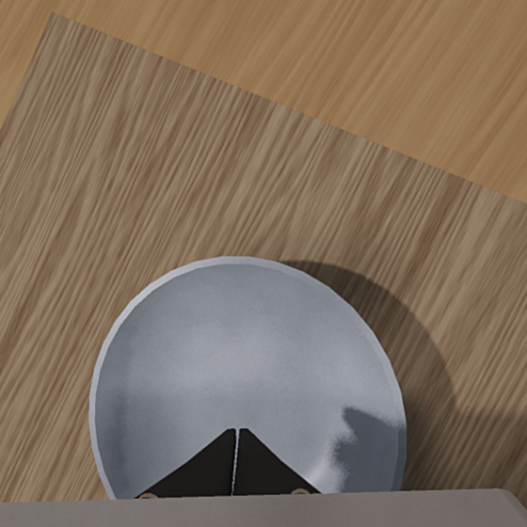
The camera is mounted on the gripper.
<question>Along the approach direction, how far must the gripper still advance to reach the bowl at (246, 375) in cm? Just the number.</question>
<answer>5.1</answer>
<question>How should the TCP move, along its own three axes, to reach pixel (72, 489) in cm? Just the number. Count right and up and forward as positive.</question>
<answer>-9.0, -7.1, +6.6</answer>
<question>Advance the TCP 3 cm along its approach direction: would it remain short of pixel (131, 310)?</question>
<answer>yes</answer>
